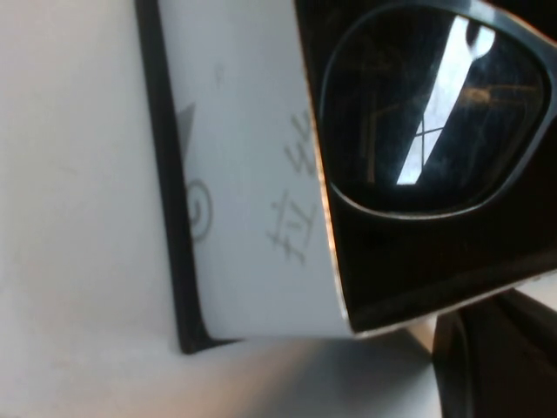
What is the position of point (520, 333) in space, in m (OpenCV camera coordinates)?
(0.042, 0.020, 0.090)

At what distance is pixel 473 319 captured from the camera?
9.6cm

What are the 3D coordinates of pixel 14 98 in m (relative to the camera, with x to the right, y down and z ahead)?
(-0.049, -0.022, 0.100)

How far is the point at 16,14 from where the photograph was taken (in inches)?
4.07

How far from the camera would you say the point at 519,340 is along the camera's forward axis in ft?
0.29

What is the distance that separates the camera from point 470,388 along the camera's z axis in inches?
2.90

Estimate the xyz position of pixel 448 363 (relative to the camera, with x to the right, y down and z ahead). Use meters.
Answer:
(0.034, 0.029, 0.104)

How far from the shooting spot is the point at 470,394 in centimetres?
7.2

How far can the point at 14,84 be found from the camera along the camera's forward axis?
0.10m

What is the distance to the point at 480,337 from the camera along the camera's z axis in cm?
9.0

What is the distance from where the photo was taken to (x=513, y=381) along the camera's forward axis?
0.08 m

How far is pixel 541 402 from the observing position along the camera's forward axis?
0.07 metres
